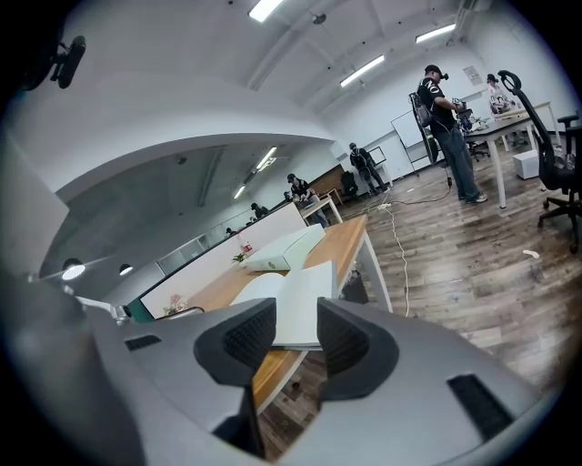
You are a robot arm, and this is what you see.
**Question:** Given the surface at (289,296) and the surface at (406,131), return the one closer to the camera.
**Answer:** The surface at (289,296)

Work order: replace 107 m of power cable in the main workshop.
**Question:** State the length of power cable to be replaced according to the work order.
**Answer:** 107 m

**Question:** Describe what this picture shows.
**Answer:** A tilted wide-angle view past dark gripper fingers shows an open book and a pale box on a wooden table, in a bright room with a wood-look floor where several people in dark clothes stand near other tables.

**Question:** Find the difference in distance from the camera, the surface at (318,117) versus the surface at (244,120).
**Answer:** ~1.89 meters

**Question:** Tell me how much more distant the notebook at (296,305) is than the surface at (277,357).
**Answer:** ~0.09 meters

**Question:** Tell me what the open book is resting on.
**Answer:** The open book is on a wooden table.

